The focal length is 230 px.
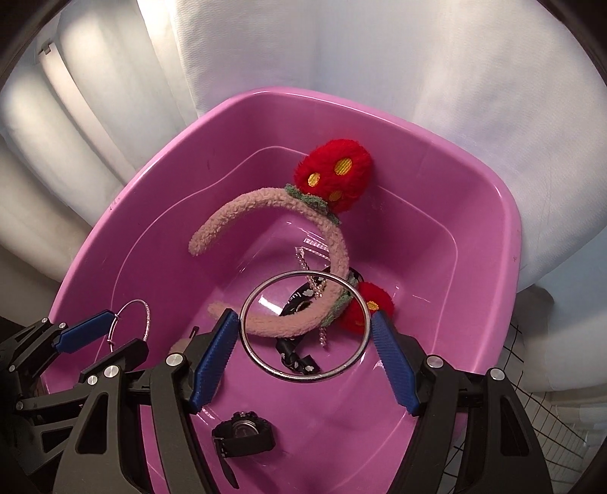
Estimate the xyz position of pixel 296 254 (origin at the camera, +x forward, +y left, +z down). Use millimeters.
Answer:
(303, 12, -8)

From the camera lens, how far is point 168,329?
0.783 ft

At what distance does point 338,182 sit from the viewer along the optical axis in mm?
169

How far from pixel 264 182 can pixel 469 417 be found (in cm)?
26.9

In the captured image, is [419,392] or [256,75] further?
[256,75]

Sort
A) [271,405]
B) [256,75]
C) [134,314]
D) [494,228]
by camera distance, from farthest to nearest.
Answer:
[271,405], [134,314], [256,75], [494,228]

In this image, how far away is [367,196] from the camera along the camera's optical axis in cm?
20.4

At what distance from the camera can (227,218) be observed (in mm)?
202

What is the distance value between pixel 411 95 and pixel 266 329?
0.256 m

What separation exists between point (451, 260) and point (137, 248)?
26.4cm

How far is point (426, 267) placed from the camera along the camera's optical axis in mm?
208

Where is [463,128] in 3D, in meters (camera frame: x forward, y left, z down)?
(0.110, -0.105, -0.088)

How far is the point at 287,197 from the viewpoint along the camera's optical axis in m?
0.193

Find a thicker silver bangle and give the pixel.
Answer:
(304, 379)

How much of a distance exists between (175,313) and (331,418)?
219 millimetres

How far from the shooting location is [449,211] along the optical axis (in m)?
0.153

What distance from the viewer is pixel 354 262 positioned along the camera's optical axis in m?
0.291

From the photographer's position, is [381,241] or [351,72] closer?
[351,72]
